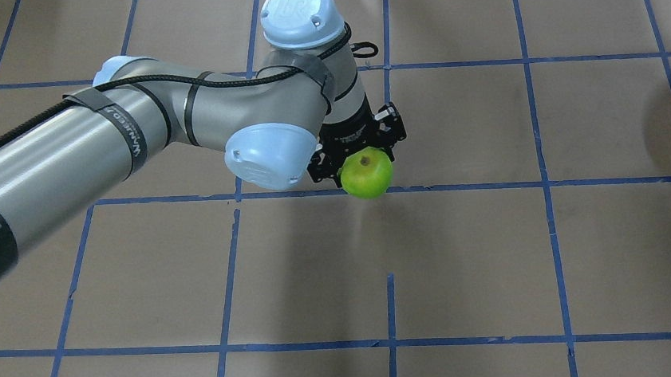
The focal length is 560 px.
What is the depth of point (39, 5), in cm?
109.4
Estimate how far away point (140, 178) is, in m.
0.916
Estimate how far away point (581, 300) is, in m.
0.798
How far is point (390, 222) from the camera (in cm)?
86.3
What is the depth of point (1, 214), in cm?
35.8
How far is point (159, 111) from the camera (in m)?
0.503
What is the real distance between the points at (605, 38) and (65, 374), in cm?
101.9
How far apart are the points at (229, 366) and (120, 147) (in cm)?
43.4
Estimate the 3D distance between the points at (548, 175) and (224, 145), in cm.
54.4
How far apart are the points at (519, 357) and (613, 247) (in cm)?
22.1
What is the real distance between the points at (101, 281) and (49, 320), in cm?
9.1
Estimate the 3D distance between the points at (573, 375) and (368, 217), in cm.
36.6
